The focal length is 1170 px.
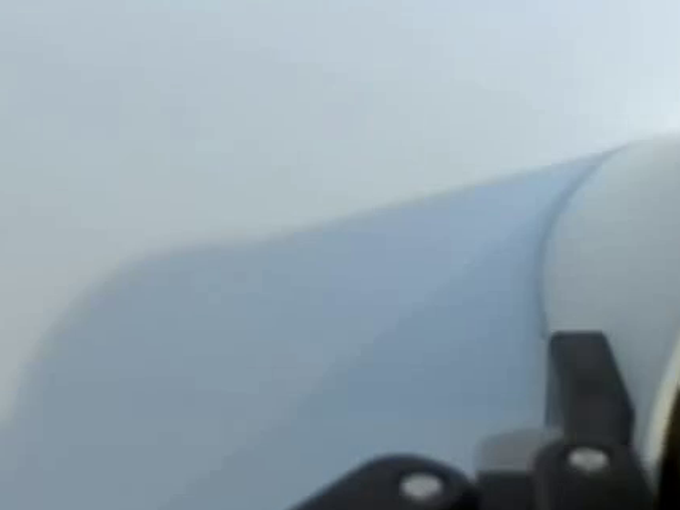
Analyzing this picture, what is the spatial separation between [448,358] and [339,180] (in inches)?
1.79

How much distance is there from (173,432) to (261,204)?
55 millimetres

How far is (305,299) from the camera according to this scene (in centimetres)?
24.8

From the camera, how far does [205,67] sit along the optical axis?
0.776 feet

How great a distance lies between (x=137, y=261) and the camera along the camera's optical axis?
0.810 ft

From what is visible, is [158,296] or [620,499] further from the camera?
[158,296]

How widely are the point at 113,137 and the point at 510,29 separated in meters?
0.08

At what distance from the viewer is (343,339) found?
0.25m

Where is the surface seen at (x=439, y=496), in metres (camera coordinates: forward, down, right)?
(0.118, 0.025, 0.010)

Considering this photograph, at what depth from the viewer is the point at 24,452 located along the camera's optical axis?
0.26m

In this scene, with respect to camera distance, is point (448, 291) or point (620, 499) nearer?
point (620, 499)

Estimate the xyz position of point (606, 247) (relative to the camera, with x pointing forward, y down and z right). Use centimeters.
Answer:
(19.3, -0.1, 4.4)

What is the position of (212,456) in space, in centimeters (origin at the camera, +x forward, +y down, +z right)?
(25.8, 4.5, -2.8)

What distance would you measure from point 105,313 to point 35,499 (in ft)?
0.15

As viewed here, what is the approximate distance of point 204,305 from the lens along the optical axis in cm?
24.9

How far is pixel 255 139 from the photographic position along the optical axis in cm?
23.9

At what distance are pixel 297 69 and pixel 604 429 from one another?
123 millimetres

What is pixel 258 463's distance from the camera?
0.26 meters

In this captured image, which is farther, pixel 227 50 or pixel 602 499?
pixel 227 50

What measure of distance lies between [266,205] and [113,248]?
33 mm

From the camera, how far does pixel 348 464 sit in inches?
10.13
